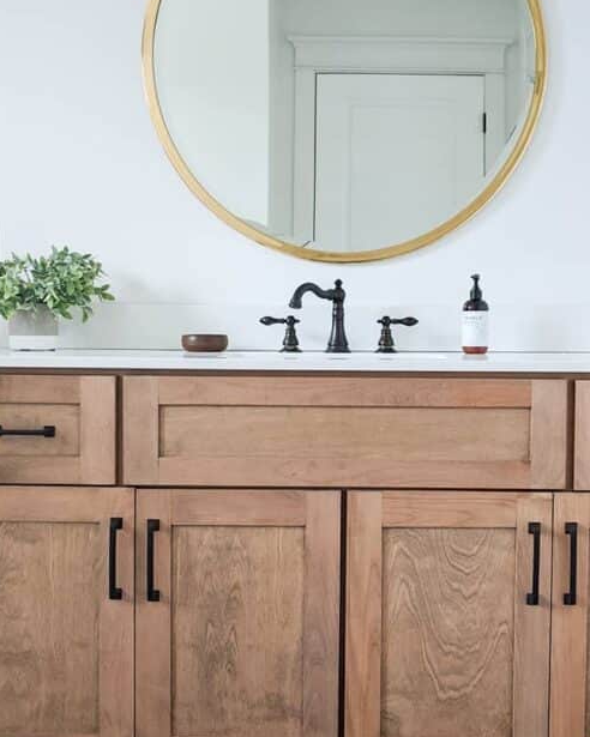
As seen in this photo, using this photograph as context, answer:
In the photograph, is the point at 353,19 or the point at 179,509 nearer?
the point at 179,509

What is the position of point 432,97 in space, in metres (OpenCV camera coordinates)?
(0.34, -0.67, 2.26)

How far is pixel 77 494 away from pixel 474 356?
879 mm

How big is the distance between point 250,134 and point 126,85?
33cm

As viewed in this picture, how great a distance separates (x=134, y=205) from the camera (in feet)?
7.64

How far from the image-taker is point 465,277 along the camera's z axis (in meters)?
2.29

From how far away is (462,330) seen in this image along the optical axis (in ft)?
7.06

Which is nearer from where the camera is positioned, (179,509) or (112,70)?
(179,509)

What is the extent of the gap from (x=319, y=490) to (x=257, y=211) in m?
0.81

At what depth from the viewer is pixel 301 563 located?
1.80 metres

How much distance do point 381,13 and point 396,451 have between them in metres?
1.13

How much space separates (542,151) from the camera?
7.43 ft

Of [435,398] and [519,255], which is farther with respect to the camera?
[519,255]

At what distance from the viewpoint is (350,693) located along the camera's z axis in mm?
1802

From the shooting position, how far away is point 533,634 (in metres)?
1.77

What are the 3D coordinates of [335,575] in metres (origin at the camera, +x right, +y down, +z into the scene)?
(0.08, 0.40, 1.80)

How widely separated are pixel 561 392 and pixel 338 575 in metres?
0.56

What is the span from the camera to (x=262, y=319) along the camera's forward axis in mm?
2171

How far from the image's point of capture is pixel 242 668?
5.96 ft

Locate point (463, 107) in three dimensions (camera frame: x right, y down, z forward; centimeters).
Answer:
(42, -65, 226)

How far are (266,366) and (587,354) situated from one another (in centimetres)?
91
